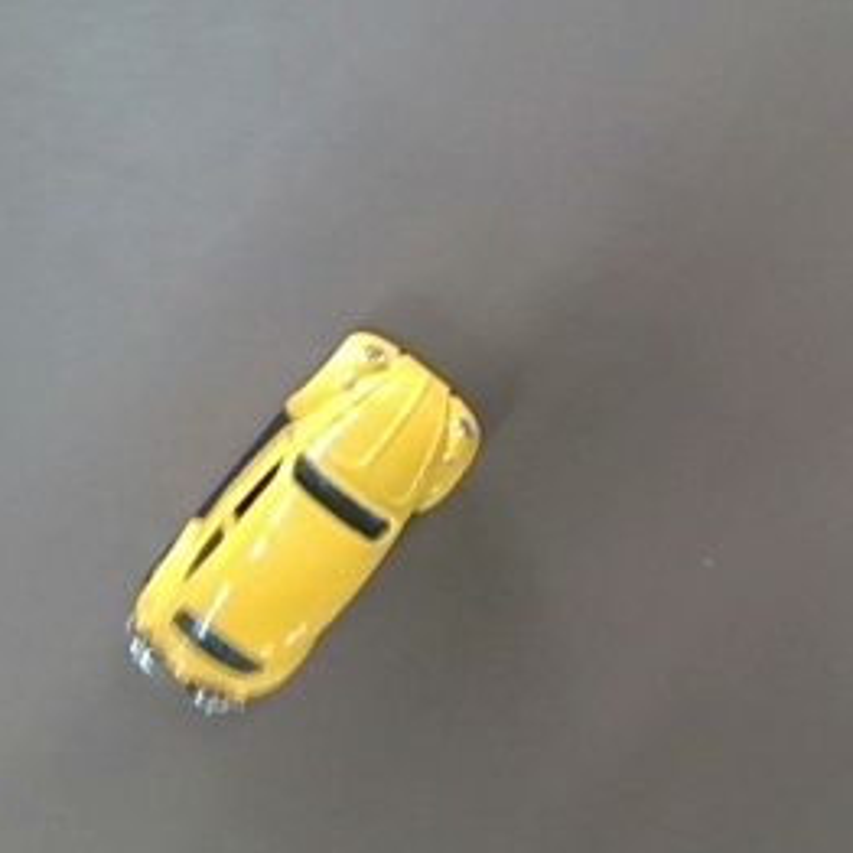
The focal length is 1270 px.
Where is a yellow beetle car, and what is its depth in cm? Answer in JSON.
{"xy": [372, 444], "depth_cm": 32.6}
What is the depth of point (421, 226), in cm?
33.9
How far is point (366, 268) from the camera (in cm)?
34.0
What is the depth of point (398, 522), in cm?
33.3
